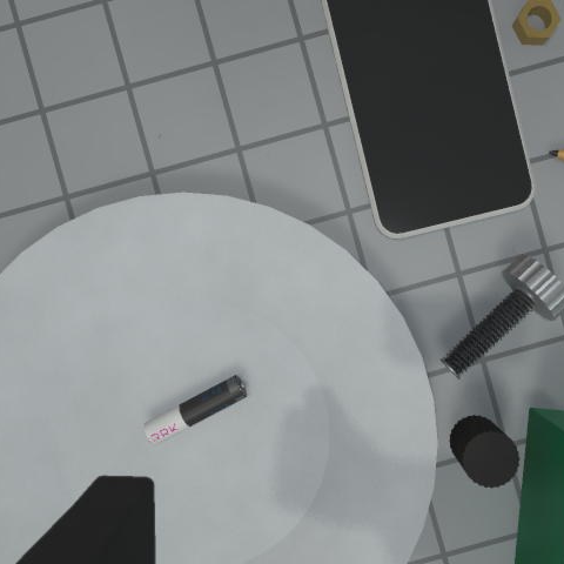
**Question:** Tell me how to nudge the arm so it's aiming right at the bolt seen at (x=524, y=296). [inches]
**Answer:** right by 2.7 / up by 0.7

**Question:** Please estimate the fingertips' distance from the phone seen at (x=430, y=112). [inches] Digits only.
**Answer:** 7.7

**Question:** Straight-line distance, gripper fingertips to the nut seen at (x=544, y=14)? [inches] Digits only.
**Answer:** 9.4

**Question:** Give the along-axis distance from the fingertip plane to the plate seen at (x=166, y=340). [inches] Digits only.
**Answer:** 6.4

